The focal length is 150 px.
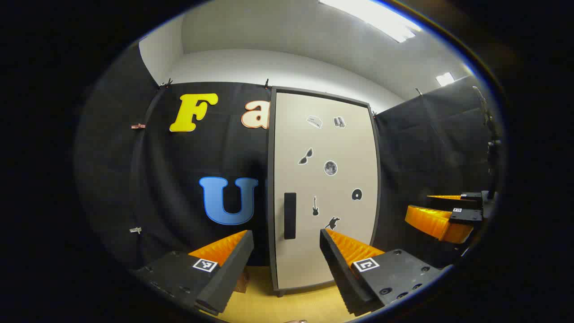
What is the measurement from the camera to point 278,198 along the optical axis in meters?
0.363

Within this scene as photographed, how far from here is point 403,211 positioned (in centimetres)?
76.9

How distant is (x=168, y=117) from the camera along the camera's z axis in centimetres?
63.5

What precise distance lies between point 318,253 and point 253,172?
56.8 centimetres

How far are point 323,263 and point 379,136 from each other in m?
1.275

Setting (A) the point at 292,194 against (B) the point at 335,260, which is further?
(A) the point at 292,194

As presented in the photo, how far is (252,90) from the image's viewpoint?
850mm

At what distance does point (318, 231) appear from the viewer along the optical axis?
0.368 meters

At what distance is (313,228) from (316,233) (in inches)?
0.98

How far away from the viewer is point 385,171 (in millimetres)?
1013

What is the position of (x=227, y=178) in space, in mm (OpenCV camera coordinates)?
(-317, 91, 728)

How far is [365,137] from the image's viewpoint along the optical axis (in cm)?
43.2

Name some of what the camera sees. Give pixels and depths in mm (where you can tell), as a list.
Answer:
- wooden worktop (287, 307)
- ceiling light (372, 15)
- dark vertical handle (290, 216): 335 mm

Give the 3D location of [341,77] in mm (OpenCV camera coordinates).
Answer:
(724, -1288, 1469)

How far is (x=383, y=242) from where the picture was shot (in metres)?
0.839

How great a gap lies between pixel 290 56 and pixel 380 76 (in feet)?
5.220

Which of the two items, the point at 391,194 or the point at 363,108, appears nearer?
the point at 363,108

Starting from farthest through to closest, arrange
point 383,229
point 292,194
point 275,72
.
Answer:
point 275,72 > point 383,229 > point 292,194
